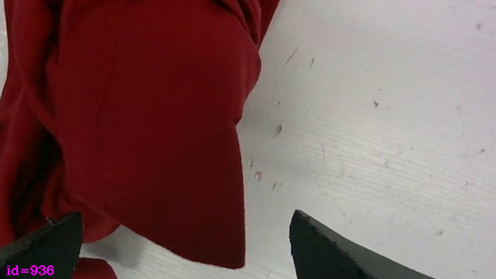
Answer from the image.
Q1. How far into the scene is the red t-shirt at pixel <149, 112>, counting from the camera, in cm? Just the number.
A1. 15.3

